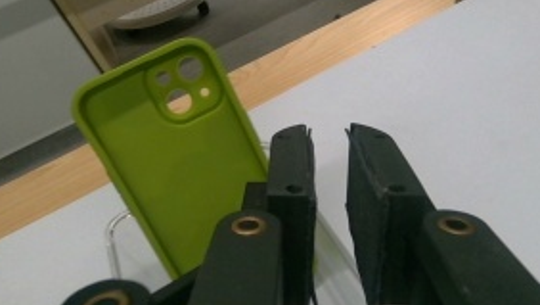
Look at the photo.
Q: Is the case at (159,148) or is the surface at (263,137) the farther one from the camera?
A: surface at (263,137)
Q: From the camera's point of view, is the surface at (112,250) more than 20 centimeters away?
A: yes
Q: Which one is deeper in the image, the surface at (190,144) or the surface at (485,183)?
A: surface at (485,183)
Q: Estimate depth: the surface at (83,231). In cm, please. Leave out the unit.
A: 32.9
Q: I want to know how far the surface at (18,160) is from the camera. In cm, please. Leave out the unit.
A: 139.6
